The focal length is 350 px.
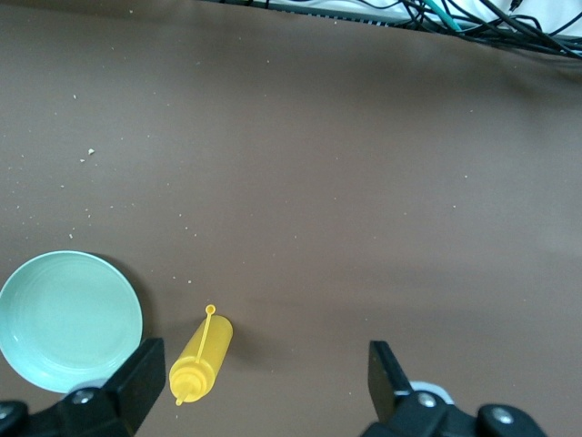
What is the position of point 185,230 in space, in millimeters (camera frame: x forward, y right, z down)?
(498, -152, 15)

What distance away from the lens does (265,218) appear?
49.9 cm

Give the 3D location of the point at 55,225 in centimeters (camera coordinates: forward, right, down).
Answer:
(49.2, -33.5, 0.7)

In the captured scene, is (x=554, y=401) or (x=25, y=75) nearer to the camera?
(x=25, y=75)

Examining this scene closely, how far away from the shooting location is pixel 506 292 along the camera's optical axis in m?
0.514

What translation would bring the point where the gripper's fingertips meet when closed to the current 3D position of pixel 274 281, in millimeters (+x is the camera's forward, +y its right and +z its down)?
(341, -17, 28)

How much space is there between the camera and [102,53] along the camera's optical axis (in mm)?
481

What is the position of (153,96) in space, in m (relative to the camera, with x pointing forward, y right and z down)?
(0.486, -0.195, -0.172)

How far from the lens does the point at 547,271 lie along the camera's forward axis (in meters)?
0.514

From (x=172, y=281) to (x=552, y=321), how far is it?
562mm

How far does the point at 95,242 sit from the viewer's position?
1.624 feet

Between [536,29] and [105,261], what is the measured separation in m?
0.668

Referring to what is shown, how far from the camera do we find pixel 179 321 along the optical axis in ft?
1.657

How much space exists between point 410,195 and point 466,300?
177 millimetres

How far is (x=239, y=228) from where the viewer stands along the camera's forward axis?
49.9 centimetres

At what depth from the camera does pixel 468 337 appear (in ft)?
1.694

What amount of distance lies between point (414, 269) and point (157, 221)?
37.3 cm

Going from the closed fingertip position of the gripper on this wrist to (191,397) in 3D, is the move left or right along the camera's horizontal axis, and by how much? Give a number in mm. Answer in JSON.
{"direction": "left", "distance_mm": 96}

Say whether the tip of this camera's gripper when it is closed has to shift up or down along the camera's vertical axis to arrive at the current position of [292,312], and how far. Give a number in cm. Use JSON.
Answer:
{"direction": "down", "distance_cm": 7.4}

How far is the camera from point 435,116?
49.7 centimetres

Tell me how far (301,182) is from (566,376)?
0.493 meters

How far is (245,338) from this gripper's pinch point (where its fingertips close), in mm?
367

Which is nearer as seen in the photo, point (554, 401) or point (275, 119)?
point (275, 119)

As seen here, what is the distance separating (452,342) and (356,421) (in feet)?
0.607
